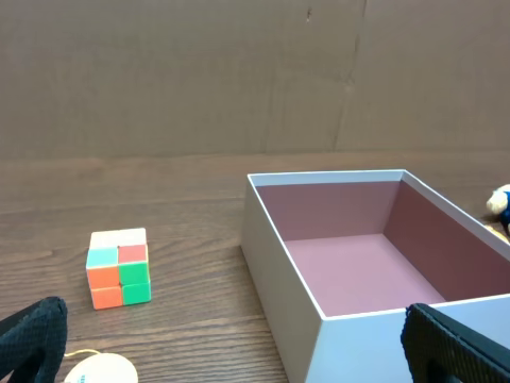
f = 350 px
Judging by the image, how wide do you think the cube near x=116, y=267 is? (Unit: centimeters) A rough figure will do. Number only. 5
Checking: how far is the box from my camera right now? (Unit: centimeters) A rough figure will do. Number only. 42
